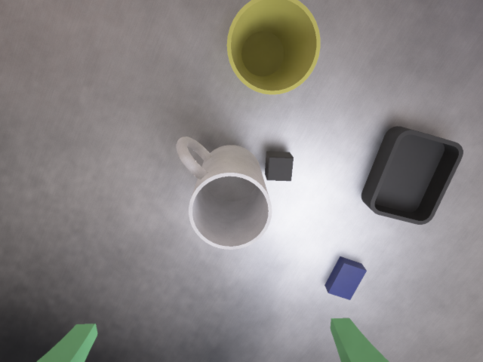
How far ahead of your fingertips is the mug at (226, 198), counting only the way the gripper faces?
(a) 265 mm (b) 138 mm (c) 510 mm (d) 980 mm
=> (a)
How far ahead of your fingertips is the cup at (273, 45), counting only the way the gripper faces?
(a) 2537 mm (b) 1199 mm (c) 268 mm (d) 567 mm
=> (c)
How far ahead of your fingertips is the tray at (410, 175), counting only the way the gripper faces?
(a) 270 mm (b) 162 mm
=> (a)
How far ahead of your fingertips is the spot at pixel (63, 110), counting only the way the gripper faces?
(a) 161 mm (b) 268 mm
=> (b)
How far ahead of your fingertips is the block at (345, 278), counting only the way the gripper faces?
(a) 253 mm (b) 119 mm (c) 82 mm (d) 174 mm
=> (a)
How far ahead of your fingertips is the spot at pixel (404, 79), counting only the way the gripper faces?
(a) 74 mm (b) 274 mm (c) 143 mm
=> (b)
